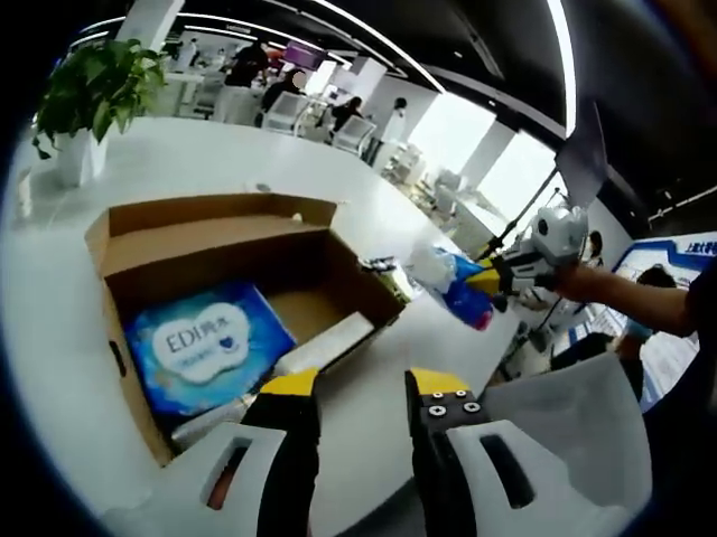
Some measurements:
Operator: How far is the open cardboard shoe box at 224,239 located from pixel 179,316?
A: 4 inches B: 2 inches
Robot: A: 4 inches
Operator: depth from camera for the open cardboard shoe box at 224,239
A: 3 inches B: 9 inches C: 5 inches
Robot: B: 9 inches
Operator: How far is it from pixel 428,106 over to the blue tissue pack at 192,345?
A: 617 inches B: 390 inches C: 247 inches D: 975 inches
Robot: C: 247 inches
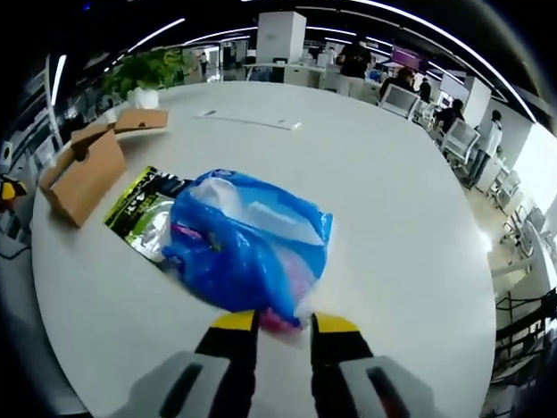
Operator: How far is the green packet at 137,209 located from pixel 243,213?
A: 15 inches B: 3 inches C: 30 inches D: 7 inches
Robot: D: 7 inches
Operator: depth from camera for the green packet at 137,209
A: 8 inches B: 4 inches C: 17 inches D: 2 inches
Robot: A: 8 inches
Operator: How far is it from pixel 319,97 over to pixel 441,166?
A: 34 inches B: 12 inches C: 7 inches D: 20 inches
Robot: D: 20 inches
